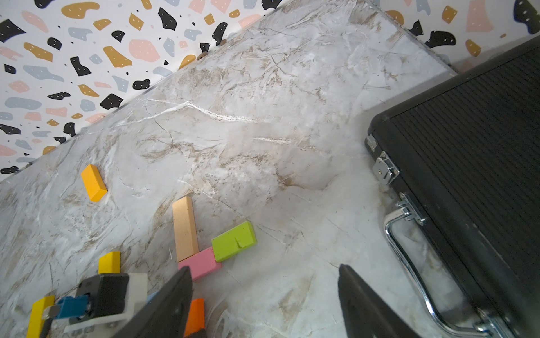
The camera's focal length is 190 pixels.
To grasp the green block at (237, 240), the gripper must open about 1.2 inches.
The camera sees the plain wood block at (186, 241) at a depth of 11.3 inches.
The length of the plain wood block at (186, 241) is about 3.5 inches.
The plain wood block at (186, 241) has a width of 1.4 inches.
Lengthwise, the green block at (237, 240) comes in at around 2.5 inches.
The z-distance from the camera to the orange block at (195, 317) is 9.5 inches.
